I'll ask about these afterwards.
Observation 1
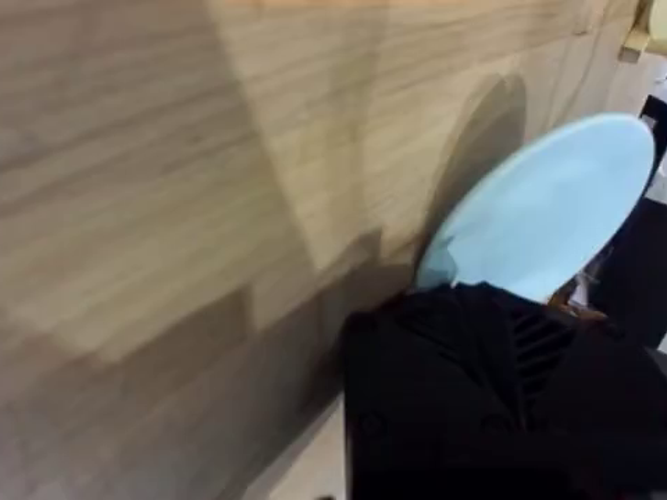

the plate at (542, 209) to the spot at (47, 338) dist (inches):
6.8
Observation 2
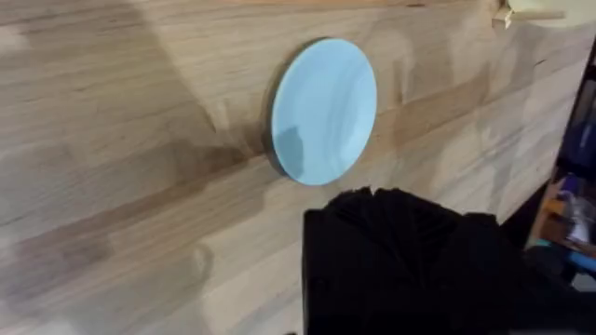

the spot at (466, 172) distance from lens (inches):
20.3
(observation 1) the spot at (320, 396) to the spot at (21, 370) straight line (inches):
4.1
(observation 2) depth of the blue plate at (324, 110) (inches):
10.5
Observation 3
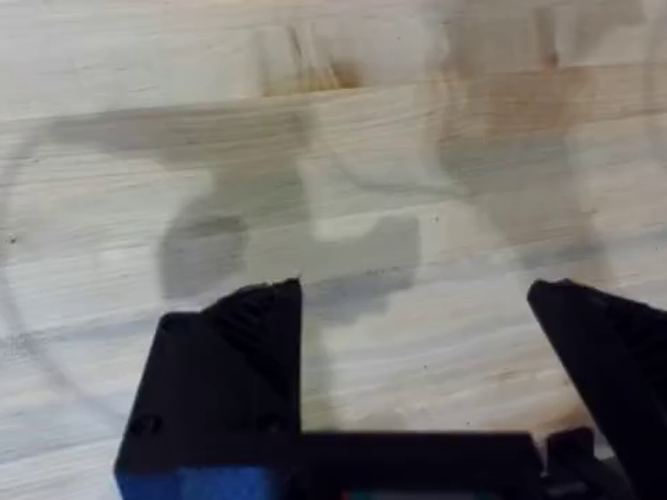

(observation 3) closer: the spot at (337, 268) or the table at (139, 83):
table at (139, 83)
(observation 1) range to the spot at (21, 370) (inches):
2.7
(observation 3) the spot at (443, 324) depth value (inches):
16.6
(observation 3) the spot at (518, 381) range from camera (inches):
17.8
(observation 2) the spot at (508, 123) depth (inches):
22.5
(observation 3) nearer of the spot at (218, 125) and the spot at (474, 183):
spot at (218, 125)
